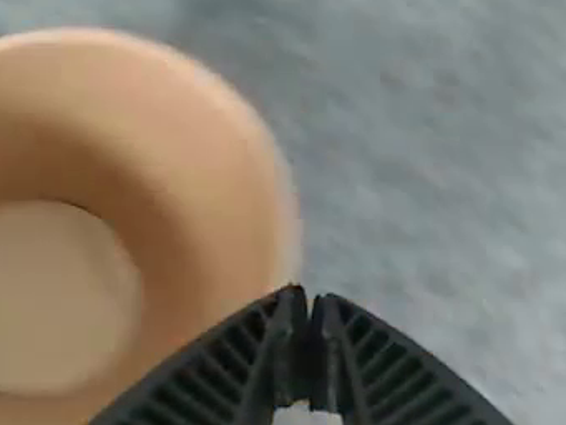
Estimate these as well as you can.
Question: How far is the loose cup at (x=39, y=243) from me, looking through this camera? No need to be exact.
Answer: Approx. 209 millimeters.

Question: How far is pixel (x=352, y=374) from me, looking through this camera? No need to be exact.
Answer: Approx. 109 millimeters.

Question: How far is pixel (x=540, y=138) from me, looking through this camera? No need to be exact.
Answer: Approx. 250 millimeters.

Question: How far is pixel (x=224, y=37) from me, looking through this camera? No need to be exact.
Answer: Approx. 222 millimeters.

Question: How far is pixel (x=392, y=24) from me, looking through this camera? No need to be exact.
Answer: Approx. 233 millimeters.

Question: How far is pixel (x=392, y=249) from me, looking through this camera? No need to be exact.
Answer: Approx. 242 millimeters.

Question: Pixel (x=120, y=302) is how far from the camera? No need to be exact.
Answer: Approx. 216 millimeters.

